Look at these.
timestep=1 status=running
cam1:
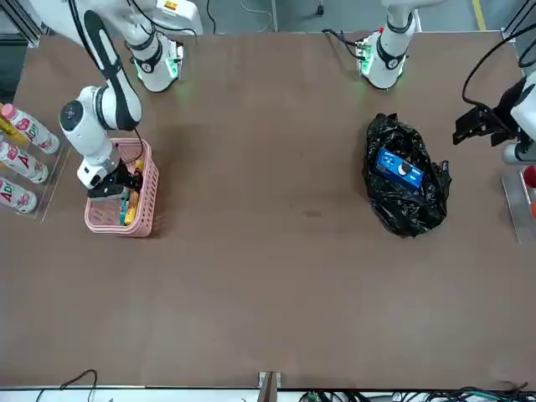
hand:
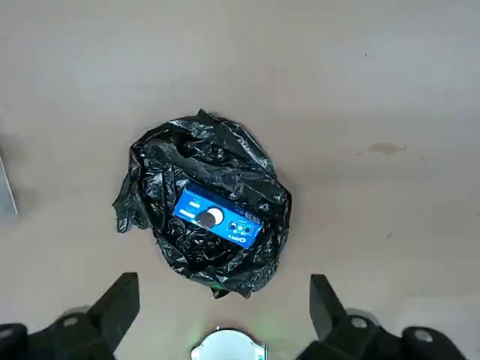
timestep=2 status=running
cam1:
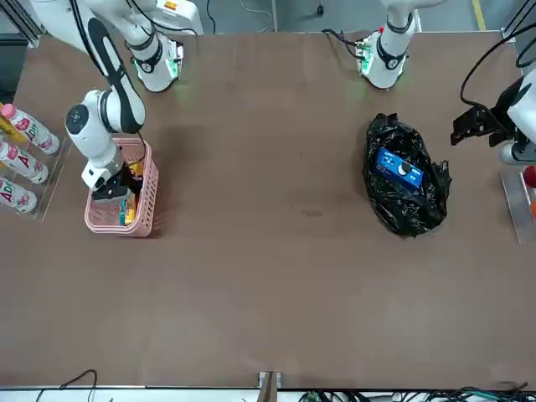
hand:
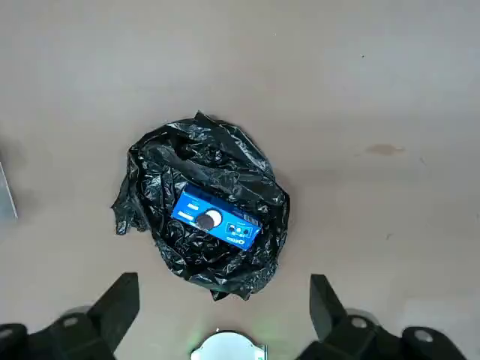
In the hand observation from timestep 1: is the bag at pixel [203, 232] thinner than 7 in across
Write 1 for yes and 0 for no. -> 0
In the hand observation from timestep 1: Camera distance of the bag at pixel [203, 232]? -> 25.5 in.
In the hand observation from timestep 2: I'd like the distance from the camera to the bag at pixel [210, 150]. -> 20.5 in or so.
